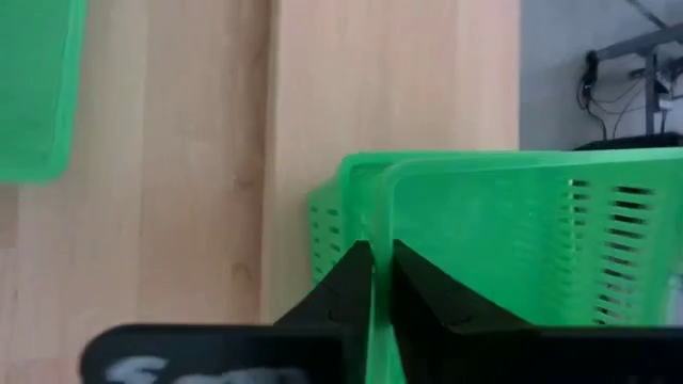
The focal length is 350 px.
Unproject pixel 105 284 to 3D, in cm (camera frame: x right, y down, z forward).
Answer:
(-11.3, 4.3, 16.2)

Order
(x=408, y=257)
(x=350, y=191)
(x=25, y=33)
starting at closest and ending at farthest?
(x=408, y=257) < (x=350, y=191) < (x=25, y=33)

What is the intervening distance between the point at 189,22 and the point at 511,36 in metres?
0.222

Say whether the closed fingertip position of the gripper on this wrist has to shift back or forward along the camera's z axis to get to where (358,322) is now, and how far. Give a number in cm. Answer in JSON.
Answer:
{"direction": "back", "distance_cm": 5.1}

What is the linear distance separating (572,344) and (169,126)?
18.8 cm

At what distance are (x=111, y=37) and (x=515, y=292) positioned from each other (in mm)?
251

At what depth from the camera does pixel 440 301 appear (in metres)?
0.066

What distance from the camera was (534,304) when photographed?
0.202 m

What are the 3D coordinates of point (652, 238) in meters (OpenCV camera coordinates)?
(0.147, 0.021, 0.162)

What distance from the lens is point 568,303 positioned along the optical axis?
0.195 meters

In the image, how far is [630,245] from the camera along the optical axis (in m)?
0.170

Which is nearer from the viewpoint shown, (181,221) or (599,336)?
(599,336)

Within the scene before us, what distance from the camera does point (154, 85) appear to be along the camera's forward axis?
17.3 centimetres

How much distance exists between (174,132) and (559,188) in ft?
0.687

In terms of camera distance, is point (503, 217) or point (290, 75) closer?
point (290, 75)

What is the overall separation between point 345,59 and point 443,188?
8.5 cm

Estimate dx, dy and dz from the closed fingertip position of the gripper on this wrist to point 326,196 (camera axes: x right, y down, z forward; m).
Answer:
(-0.018, -0.017, 0.036)

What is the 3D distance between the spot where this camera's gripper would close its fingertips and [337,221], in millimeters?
28

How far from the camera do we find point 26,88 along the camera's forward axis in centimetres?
14.6

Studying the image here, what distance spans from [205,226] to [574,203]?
0.658 ft

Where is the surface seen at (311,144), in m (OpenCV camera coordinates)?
(-0.016, -0.025, 0.173)

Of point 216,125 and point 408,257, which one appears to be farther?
point 216,125

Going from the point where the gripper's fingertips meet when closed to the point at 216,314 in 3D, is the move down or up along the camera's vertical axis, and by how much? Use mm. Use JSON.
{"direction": "down", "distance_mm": 48}

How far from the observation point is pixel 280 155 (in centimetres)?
16.4

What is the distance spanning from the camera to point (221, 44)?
0.190m

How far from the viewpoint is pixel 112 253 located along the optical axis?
16.3cm

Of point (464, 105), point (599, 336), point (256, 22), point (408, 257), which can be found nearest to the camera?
point (599, 336)
